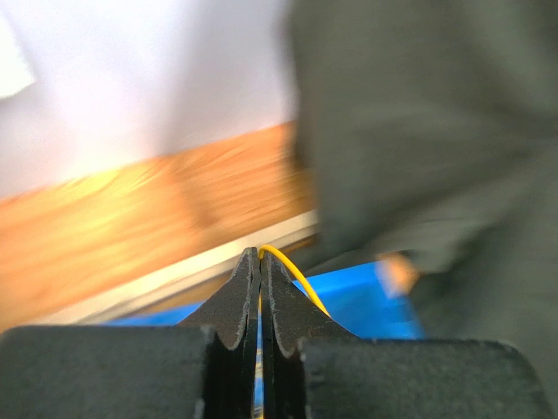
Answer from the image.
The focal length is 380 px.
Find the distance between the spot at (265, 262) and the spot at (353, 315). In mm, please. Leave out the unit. 160
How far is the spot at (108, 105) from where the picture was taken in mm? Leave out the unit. 299
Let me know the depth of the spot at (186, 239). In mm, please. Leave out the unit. 344
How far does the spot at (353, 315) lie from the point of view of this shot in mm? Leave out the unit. 263
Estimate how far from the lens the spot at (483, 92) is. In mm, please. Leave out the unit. 200
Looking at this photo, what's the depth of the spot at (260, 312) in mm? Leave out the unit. 89
